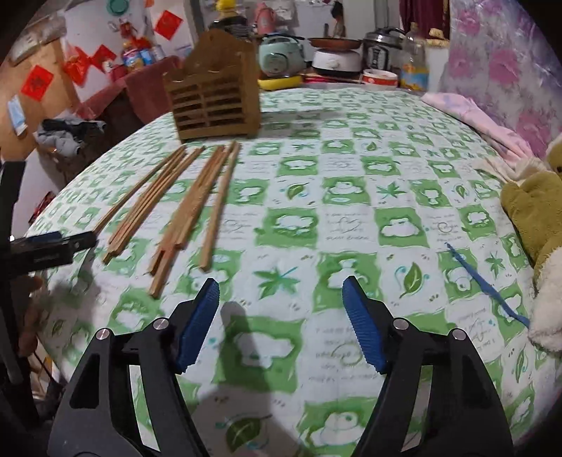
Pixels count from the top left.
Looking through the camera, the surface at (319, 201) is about 187 millimetres away.
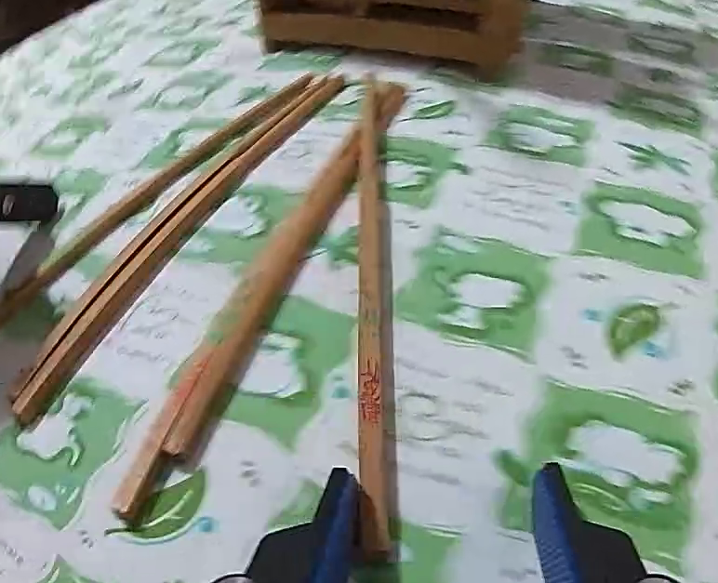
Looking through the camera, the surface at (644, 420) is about 128 millimetres away.
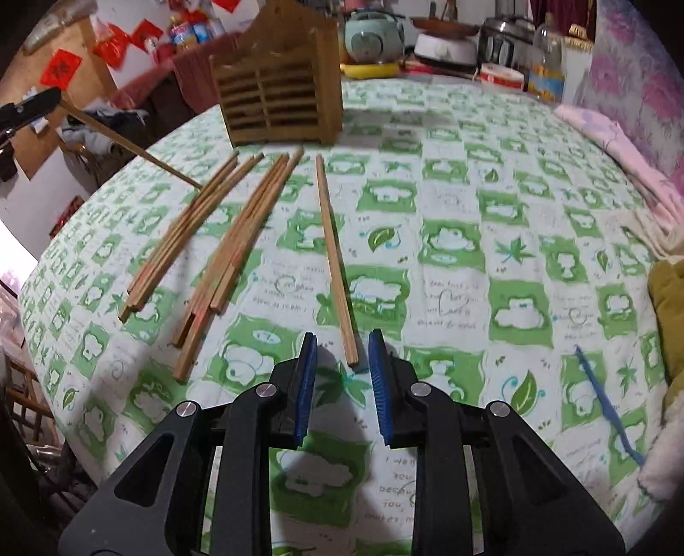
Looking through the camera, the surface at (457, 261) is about 151 millimetres away.
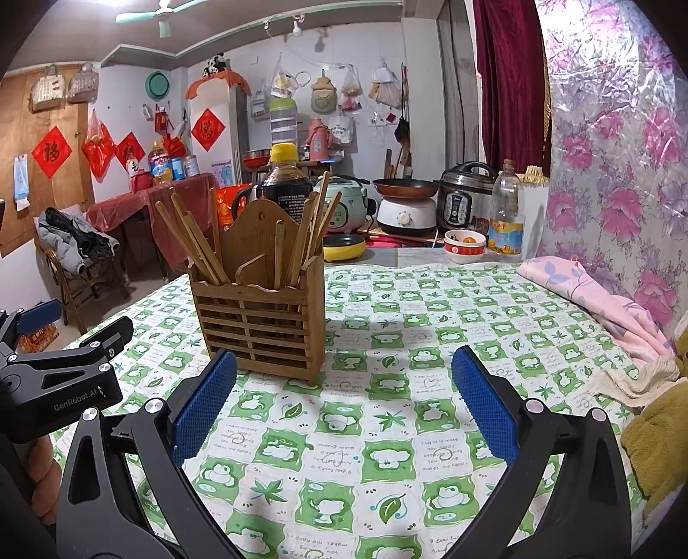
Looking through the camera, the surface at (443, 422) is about 214 millimetres away.
